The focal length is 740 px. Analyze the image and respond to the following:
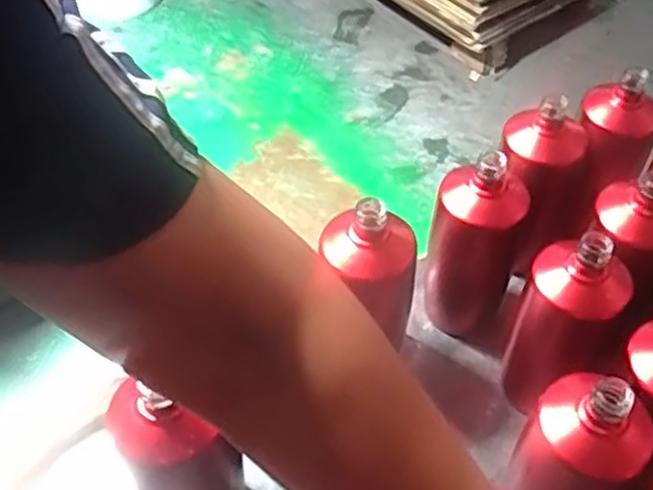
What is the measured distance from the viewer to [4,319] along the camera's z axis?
1.324 m

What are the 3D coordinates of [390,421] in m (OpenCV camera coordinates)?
(0.028, 0.076, 0.320)

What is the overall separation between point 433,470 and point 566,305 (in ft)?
0.951

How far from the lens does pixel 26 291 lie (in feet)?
0.962

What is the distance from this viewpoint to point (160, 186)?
0.920 feet

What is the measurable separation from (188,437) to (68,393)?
949 millimetres

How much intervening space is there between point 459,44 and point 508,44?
0.124m

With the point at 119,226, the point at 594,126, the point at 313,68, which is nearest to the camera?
the point at 119,226

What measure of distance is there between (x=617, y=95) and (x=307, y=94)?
3.763 ft

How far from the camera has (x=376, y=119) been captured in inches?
69.82

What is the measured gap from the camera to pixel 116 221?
27.7 cm

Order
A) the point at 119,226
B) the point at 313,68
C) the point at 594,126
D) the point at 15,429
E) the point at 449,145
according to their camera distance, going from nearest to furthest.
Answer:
the point at 119,226 < the point at 594,126 < the point at 15,429 < the point at 449,145 < the point at 313,68

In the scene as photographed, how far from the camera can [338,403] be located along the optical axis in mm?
311

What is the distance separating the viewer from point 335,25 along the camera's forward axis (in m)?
1.989

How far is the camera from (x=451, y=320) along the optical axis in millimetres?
779

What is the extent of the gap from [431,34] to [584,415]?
5.038 feet

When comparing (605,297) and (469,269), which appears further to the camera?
(469,269)

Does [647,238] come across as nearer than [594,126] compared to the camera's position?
Yes

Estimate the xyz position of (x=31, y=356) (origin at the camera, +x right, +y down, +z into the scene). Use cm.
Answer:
(-51.7, 19.5, 133.2)

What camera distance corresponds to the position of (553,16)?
1885 mm

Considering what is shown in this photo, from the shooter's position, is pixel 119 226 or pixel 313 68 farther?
pixel 313 68

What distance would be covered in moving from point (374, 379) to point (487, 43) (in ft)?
5.265

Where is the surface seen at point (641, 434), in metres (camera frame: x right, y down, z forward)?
(0.215, 0.129, 0.496)
